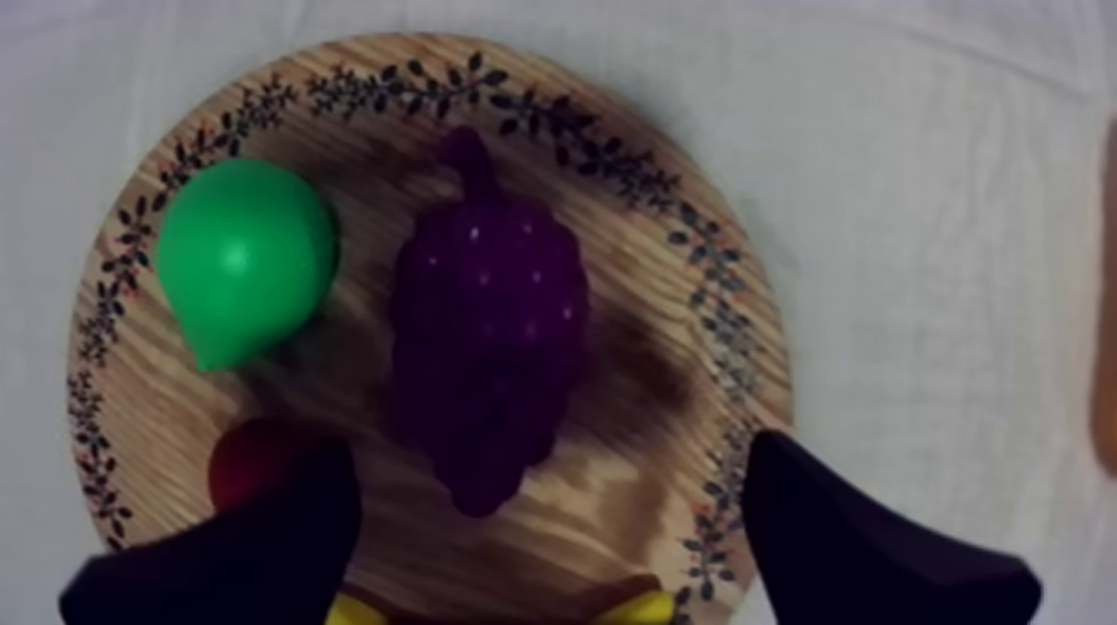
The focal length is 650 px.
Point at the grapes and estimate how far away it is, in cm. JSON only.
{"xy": [487, 341], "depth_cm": 18.9}
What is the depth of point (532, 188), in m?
0.229
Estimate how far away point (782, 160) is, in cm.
24.3
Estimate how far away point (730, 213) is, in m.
0.230
